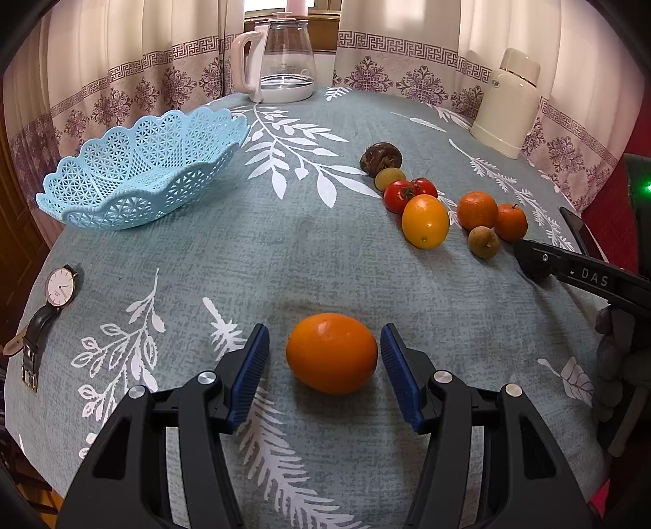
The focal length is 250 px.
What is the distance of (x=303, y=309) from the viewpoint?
14.0cm

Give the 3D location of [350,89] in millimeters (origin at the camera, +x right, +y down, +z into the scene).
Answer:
(69, -442, 510)

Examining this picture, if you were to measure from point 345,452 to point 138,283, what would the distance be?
163mm

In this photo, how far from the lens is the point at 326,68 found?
54.1cm

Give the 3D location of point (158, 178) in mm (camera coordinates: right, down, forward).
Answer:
(-173, -92, 210)

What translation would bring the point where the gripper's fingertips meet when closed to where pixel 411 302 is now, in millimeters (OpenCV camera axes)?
(54, -13, 15)

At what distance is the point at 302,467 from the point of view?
84mm

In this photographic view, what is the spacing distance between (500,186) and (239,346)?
0.360 meters

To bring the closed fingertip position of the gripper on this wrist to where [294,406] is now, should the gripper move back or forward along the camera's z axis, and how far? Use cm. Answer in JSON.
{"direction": "back", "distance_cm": 2.6}

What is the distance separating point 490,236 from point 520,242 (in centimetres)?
3.9

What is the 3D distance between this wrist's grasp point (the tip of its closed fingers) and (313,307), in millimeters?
16

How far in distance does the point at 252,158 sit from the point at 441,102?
0.602 m

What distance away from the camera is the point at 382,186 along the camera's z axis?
21.7cm

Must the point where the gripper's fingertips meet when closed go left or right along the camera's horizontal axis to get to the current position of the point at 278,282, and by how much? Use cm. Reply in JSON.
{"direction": "left", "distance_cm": 2.7}

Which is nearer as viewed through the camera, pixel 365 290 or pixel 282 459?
pixel 282 459

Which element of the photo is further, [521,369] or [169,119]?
[169,119]

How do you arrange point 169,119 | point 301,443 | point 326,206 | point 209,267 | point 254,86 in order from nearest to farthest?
point 301,443
point 209,267
point 326,206
point 169,119
point 254,86

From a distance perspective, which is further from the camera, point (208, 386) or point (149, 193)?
point (149, 193)

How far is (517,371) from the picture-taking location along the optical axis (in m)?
0.115

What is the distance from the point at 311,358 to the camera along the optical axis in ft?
0.318

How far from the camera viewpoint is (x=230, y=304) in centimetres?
13.9

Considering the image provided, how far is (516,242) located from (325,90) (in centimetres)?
53.3

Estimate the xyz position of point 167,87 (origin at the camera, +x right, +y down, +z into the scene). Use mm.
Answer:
(-483, -554, 511)

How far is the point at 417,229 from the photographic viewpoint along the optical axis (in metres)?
0.164

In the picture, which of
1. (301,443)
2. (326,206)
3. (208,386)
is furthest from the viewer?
(326,206)

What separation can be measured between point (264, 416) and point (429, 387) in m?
0.075

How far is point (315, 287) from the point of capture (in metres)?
0.149
